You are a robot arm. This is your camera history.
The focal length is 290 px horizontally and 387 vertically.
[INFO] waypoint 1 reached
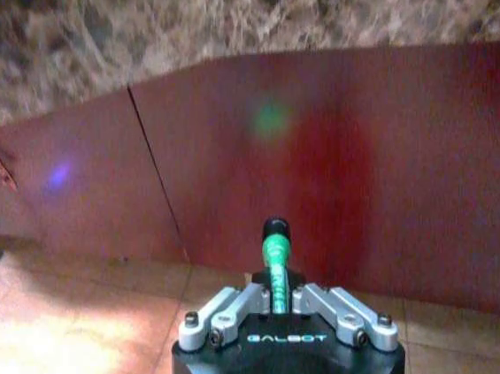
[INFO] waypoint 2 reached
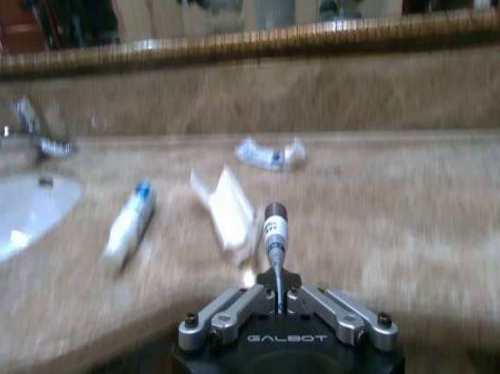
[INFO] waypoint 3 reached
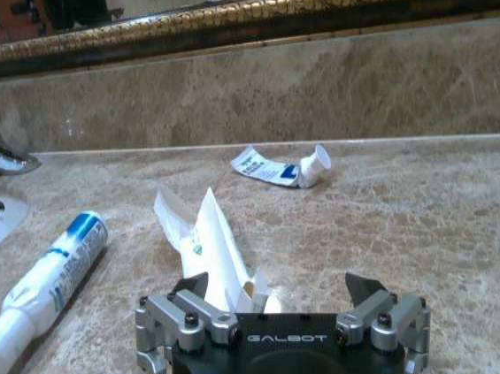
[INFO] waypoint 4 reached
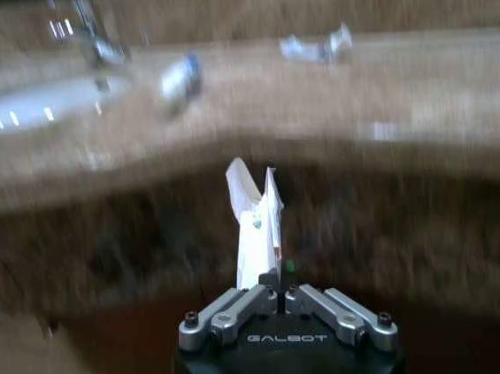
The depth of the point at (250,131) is 36.1 cm.
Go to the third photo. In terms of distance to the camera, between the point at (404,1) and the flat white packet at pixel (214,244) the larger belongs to the point at (404,1).
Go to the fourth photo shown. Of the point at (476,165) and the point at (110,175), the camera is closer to the point at (476,165).
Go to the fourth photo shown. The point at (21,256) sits 43.4 cm from the camera.
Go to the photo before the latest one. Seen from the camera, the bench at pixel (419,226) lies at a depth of 28.6 cm.
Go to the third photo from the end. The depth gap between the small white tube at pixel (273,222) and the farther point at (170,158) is 42.1 cm.
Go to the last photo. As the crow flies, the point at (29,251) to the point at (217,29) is 53.3 cm.
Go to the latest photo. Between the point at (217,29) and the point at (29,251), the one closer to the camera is the point at (29,251).
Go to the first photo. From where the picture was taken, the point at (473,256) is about 43.6 cm away.
